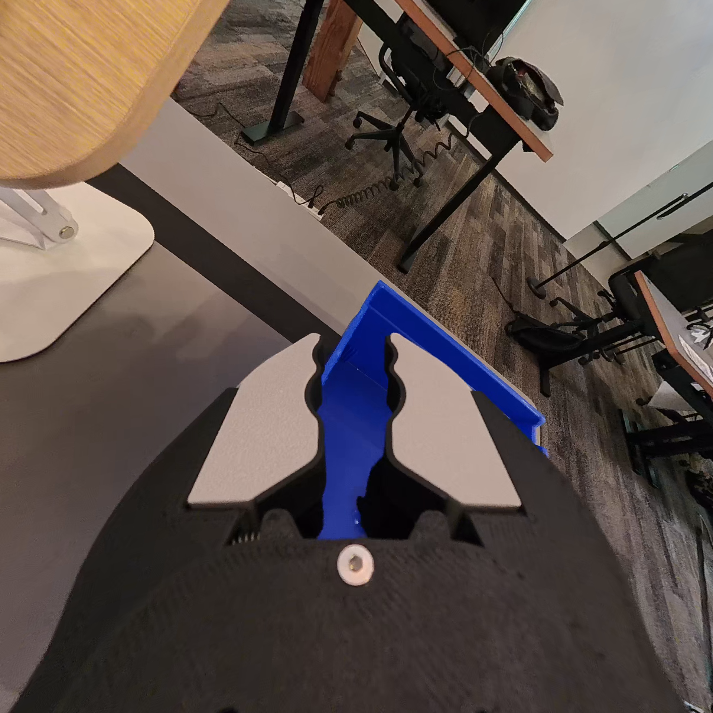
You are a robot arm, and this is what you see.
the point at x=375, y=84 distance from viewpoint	2.91 m.
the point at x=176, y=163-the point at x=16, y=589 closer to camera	The point at x=16, y=589.
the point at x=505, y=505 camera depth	0.06 m.
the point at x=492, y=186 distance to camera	3.49 m.
